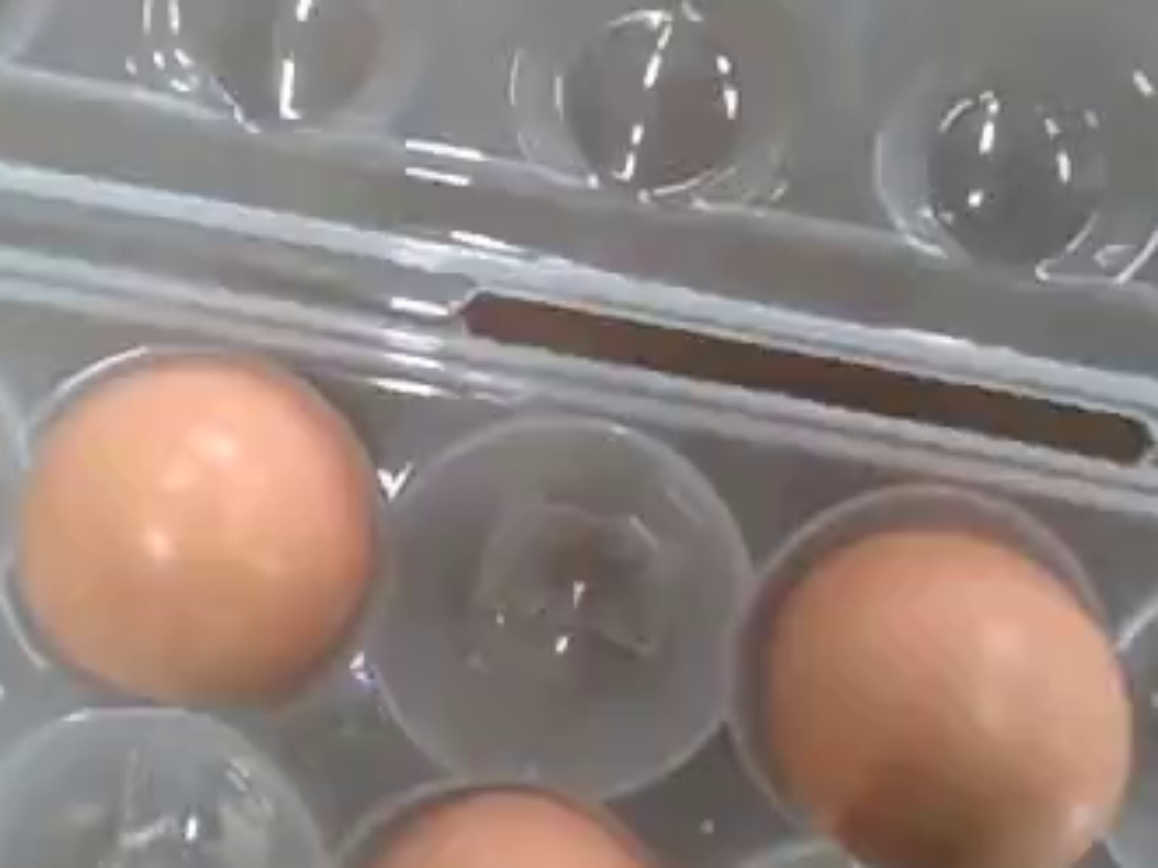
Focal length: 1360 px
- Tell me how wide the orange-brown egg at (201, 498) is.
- 1.6 in
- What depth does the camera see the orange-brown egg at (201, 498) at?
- 5.9 in
